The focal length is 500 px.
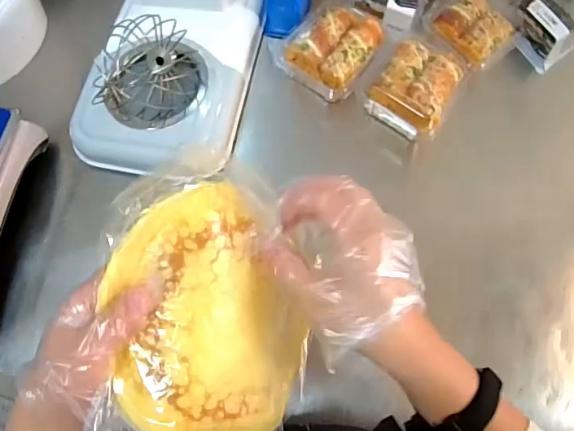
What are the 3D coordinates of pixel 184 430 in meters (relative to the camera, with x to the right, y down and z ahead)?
(-0.063, 0.137, 0.293)

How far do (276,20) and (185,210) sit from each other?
0.486 metres

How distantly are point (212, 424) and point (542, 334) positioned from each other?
45.9 centimetres

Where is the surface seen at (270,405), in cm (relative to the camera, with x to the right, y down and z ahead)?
(-1.0, 13.3, 33.4)

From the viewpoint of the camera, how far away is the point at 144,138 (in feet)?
2.014

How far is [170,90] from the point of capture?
618 mm

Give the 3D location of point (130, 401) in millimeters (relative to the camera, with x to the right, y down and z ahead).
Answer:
(-97, 119, 292)

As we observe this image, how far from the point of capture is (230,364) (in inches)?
12.23

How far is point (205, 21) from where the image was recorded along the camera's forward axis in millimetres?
648

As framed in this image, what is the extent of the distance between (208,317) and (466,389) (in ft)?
0.595

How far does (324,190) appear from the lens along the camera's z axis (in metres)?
0.331

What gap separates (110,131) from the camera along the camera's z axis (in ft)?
2.007

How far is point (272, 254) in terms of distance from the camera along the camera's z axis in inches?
12.74

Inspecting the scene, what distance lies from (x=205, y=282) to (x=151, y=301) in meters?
0.035

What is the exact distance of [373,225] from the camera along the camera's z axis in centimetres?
31.1

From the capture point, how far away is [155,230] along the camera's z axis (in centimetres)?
29.7
